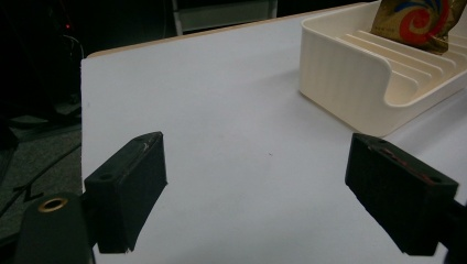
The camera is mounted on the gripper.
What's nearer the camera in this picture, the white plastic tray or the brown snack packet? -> The white plastic tray.
